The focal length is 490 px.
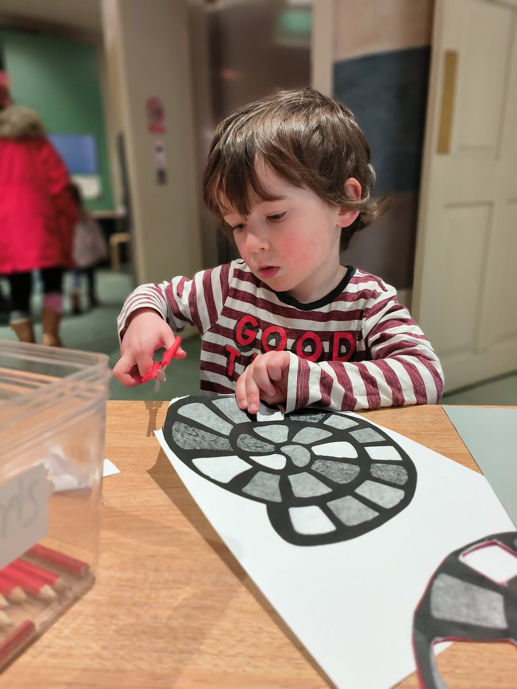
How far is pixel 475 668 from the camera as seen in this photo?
0.80 feet

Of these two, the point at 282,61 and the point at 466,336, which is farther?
the point at 282,61

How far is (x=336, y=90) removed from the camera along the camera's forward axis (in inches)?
69.6

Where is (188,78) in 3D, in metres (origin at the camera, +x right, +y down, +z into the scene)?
(-0.38, -1.42, 2.60)

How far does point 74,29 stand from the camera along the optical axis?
15.6 ft

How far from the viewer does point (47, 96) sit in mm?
4945

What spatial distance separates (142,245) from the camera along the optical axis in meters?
2.50

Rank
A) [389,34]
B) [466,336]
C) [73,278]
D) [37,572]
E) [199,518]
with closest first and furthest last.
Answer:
[37,572], [199,518], [389,34], [466,336], [73,278]

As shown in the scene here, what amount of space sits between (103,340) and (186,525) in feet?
8.34

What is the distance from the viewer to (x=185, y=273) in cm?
274

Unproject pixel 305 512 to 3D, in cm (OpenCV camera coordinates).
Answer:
(3, 12, 35)

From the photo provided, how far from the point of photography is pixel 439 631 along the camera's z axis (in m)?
0.26

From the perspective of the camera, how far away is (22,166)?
2.31m

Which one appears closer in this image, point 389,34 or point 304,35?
point 389,34

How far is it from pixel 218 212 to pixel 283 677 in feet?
1.95

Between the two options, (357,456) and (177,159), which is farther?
(177,159)

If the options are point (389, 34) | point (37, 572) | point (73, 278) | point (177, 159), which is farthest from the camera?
point (73, 278)

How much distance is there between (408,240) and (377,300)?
1239 millimetres

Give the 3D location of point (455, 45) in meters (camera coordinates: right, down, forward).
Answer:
(0.65, -0.98, 1.60)

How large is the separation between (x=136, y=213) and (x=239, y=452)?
225 centimetres

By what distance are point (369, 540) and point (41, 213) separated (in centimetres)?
248

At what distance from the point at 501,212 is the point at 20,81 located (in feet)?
15.9

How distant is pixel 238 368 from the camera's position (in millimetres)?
764
